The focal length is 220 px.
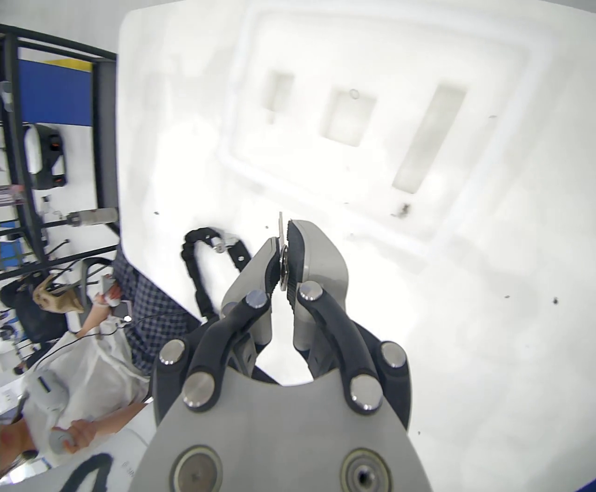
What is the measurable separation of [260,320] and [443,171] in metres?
0.214

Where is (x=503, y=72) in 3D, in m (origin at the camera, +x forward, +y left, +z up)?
(0.161, -0.174, 0.134)

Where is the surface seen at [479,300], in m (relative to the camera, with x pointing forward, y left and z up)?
(0.233, -0.208, -0.071)

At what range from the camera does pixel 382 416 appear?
0.054m

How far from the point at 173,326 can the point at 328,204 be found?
2.478 feet

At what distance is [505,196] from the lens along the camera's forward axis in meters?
0.202

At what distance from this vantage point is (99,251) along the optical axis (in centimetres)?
93.2

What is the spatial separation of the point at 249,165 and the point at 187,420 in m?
0.290

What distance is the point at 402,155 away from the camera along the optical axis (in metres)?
0.216

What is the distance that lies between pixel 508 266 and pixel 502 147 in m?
0.122

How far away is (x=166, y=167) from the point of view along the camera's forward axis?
444mm

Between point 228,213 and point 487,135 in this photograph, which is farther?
point 228,213

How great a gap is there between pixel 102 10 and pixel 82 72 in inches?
20.47

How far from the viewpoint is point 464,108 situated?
18.2 centimetres

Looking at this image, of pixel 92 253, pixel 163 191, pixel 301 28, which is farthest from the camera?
pixel 92 253

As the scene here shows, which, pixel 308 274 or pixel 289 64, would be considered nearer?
pixel 308 274

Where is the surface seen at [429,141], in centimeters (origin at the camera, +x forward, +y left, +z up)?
(20.2, -12.9, 9.0)

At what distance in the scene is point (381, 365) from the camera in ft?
0.220

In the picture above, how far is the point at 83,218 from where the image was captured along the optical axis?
0.973 meters

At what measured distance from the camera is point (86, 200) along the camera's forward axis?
234.0 centimetres

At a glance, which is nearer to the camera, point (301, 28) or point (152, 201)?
point (301, 28)

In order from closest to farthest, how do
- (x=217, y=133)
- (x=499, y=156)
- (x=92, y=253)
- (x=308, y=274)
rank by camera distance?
(x=308, y=274) → (x=499, y=156) → (x=217, y=133) → (x=92, y=253)

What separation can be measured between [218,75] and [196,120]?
0.273 ft
